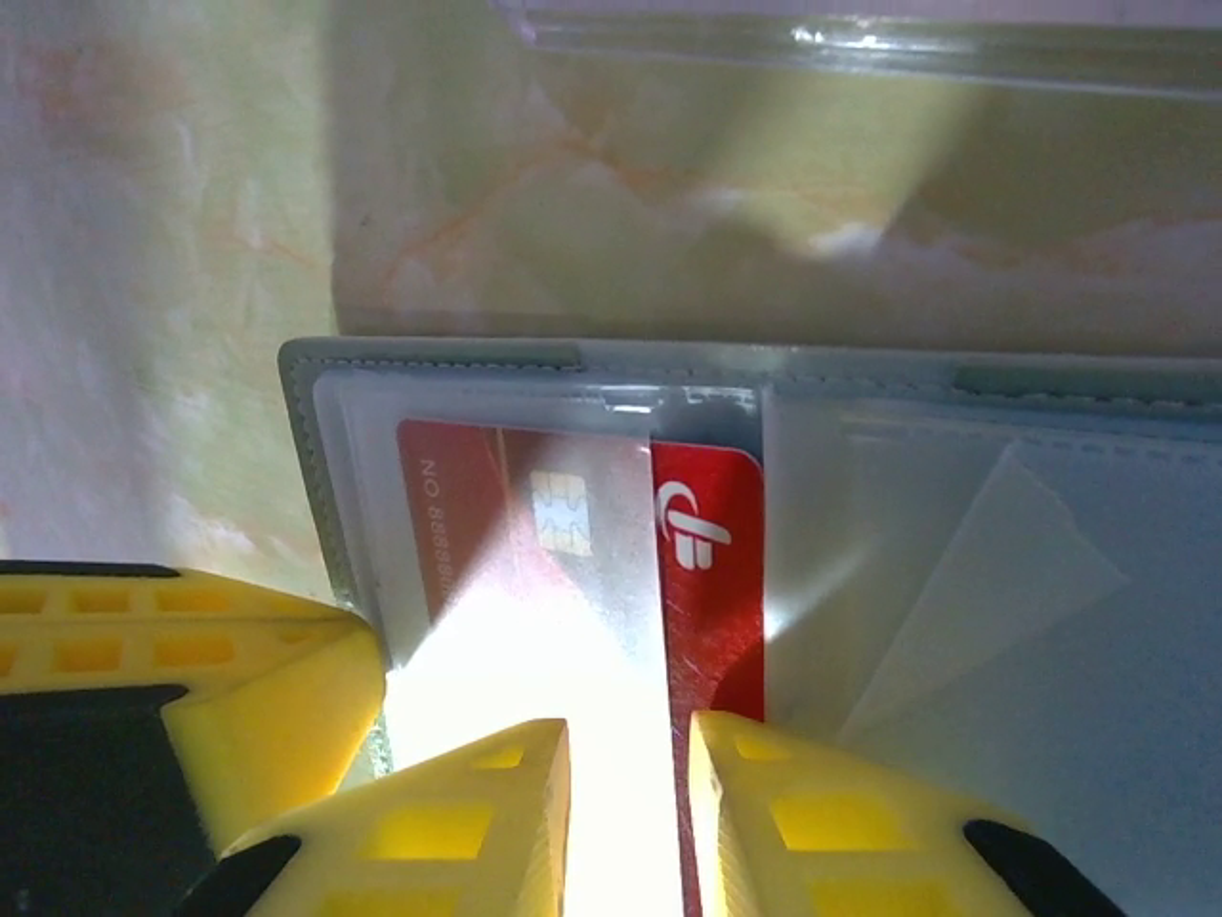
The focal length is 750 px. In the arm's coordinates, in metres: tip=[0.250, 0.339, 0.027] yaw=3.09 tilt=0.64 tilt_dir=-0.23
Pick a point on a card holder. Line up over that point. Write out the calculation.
Card holder: pixel (995, 539)
Where the gripper would land: (659, 722)
Error right in the picture ~ 0.036 m
Error up in the picture ~ 0.035 m
Picture right, in the arm's axes = (cos(yaw), sin(yaw)) = (cos(3.09), sin(3.09)) = (-0.999, 0.052)
Picture up, in the arm's axes = (-sin(yaw), cos(yaw)) = (-0.052, -0.999)
Move = error right * picture right + error up * picture up = 0.036 * (-0.999, 0.052) + 0.035 * (-0.052, -0.999) = (-0.038, -0.033) m
Goal = tip + move = (0.250, 0.339) + (-0.038, -0.033) = (0.212, 0.306) m
Length of the move = sqrt((-0.038)**2 + (-0.033)**2) = 0.050 m
Lined up already (within 0.02 m)? 0.050 >= 0.02, so no
